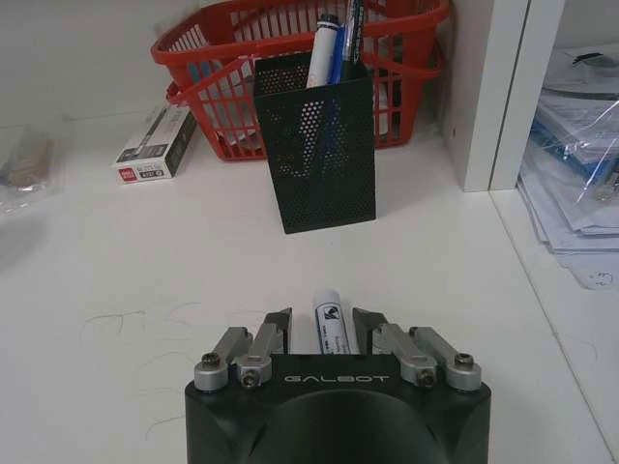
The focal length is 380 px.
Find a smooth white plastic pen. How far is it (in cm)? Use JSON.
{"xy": [330, 323], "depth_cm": 21.1}
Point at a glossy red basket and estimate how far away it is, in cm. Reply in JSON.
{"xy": [242, 67], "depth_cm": 29.7}
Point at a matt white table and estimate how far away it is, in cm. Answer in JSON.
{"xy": [117, 289], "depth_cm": 27.9}
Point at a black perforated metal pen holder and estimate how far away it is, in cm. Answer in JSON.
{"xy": [322, 146], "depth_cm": 24.8}
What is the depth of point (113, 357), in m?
0.235
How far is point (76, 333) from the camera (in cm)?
25.3
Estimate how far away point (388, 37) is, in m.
0.284
